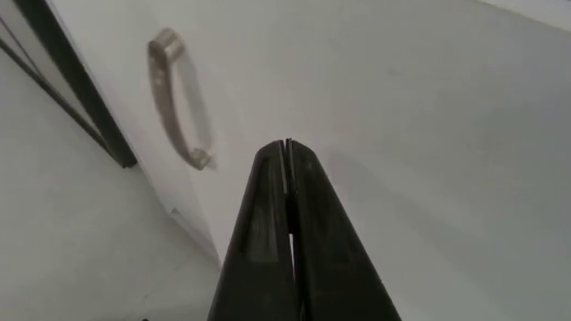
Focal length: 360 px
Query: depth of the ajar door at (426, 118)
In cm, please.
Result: 15.2
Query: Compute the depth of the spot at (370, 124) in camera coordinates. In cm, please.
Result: 17.3
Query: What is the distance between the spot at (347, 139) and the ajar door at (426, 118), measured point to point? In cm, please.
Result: 4.7
